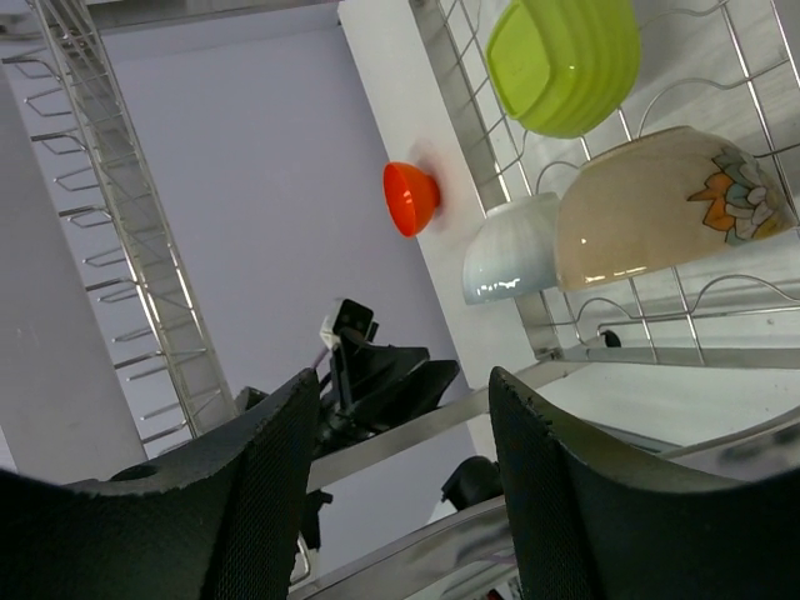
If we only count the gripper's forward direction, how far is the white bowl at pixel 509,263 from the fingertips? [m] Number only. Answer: 0.151
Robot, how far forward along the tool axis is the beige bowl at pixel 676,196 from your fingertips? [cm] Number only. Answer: 8.9
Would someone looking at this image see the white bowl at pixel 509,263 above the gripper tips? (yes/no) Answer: Yes.
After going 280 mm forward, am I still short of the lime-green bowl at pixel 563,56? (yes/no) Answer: No.
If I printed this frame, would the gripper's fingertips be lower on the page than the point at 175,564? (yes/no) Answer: No.
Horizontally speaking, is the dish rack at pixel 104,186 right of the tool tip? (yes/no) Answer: No.
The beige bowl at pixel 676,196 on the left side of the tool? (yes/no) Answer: No.
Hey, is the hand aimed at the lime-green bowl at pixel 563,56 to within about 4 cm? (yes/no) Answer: No.
